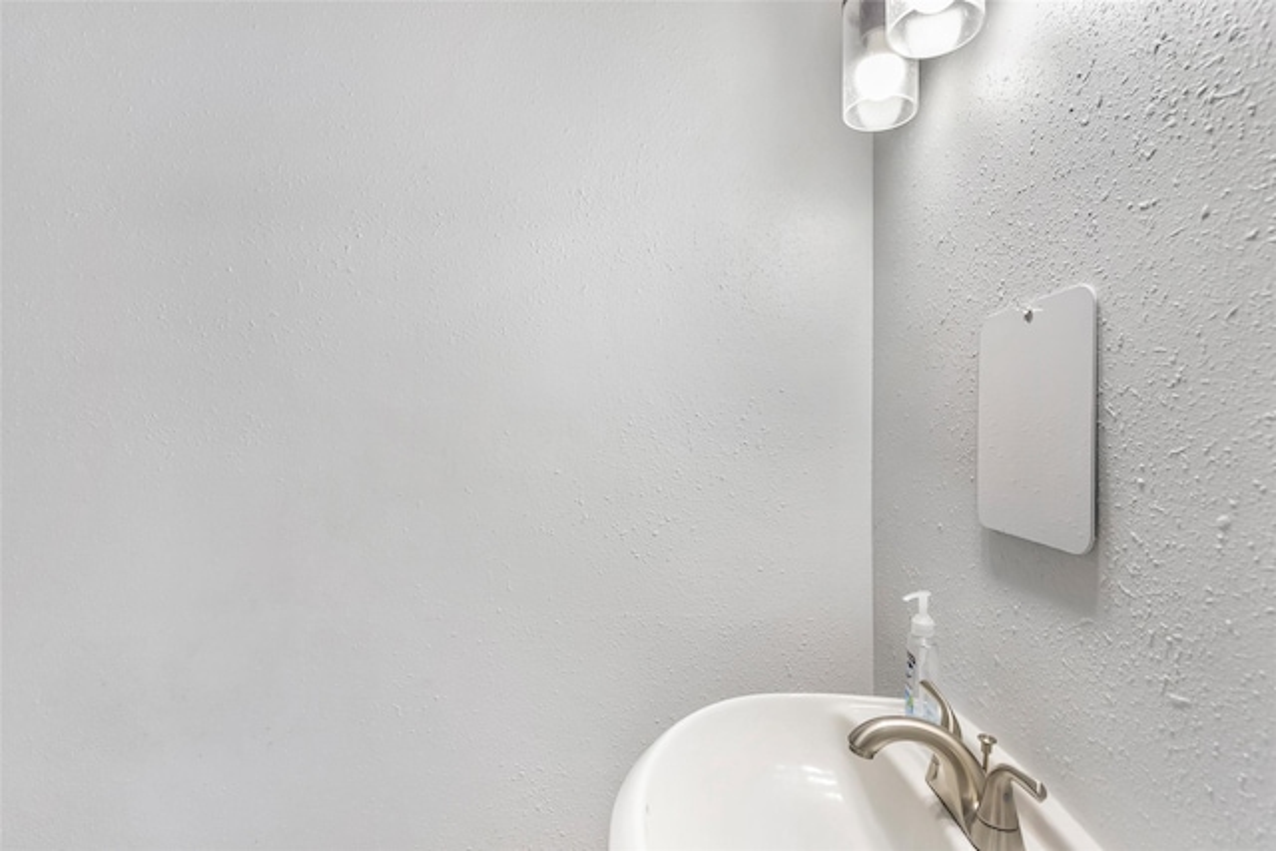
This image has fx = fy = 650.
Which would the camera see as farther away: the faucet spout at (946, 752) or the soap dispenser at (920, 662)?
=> the soap dispenser
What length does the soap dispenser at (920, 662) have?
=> 6.0 in
